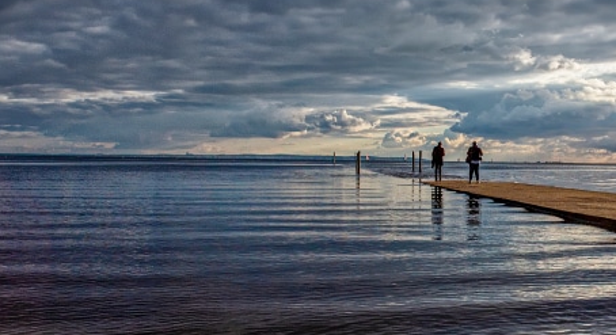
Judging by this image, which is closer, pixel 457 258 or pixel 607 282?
pixel 607 282

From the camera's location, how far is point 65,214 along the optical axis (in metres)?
22.1

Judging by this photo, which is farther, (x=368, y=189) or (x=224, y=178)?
(x=224, y=178)

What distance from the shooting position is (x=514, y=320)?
6.48 meters

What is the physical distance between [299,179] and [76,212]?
2918 centimetres

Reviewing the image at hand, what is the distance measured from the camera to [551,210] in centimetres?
1924

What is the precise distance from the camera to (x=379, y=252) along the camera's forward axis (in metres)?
12.1

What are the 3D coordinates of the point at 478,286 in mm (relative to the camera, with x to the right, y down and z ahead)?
(1923, 1358, 8436)

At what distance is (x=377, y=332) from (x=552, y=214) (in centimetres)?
1403

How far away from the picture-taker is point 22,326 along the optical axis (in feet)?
24.1

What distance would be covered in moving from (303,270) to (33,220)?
11.9 m

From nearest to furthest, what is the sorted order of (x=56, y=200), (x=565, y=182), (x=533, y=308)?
(x=533, y=308) < (x=56, y=200) < (x=565, y=182)

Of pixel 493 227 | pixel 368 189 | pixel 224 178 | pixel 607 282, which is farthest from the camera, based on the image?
pixel 224 178

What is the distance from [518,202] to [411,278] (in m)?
14.3

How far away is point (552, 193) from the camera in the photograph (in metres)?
26.4

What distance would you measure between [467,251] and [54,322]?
255 inches

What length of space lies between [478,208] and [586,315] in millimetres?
15553

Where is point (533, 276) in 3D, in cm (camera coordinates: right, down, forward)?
(277, 135, 907)

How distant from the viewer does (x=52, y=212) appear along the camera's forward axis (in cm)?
2321

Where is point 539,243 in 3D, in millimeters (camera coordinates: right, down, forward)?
(3971, 1320, 12673)

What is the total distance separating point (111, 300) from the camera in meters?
8.52

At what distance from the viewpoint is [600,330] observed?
19.4ft

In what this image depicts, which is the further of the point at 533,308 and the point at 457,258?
the point at 457,258
